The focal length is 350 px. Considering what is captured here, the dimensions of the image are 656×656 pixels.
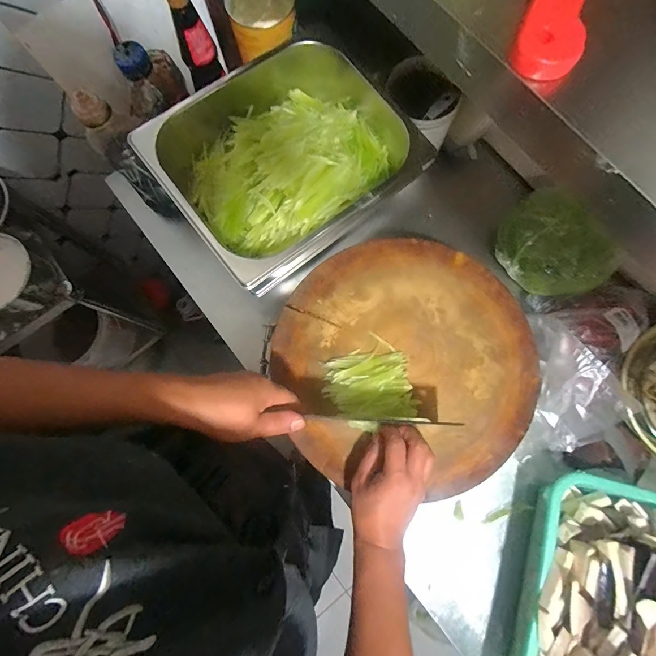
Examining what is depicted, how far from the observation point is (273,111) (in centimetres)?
51.2

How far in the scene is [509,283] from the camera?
22.90 inches

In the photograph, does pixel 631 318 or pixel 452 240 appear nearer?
pixel 631 318

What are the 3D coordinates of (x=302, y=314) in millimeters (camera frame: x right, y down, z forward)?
(-37, -20, 518)

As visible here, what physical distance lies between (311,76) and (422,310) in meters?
0.409

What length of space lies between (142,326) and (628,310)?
0.991m

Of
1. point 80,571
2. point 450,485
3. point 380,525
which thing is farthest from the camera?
point 450,485

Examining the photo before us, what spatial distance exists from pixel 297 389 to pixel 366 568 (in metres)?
0.226

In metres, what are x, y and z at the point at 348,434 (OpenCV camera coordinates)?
(0.028, 0.146, 0.481)

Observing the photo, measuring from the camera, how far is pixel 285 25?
19.63 inches

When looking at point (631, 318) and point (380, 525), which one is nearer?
point (380, 525)

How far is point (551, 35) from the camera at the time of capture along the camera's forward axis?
8.05 inches

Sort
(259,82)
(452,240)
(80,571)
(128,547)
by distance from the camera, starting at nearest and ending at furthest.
(80,571) → (128,547) → (259,82) → (452,240)

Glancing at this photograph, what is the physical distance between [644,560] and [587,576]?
64 mm

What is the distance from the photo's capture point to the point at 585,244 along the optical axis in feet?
1.578

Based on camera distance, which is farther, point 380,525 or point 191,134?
point 191,134

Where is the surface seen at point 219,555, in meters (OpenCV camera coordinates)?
(-0.068, 0.143, 0.221)

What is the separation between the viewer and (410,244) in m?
0.526

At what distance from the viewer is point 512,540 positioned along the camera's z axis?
526mm

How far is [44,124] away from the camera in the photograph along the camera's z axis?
667mm

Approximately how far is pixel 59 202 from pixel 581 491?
1.143m

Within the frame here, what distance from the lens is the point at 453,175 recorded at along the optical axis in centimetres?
63.1

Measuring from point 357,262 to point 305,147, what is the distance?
17.1 cm
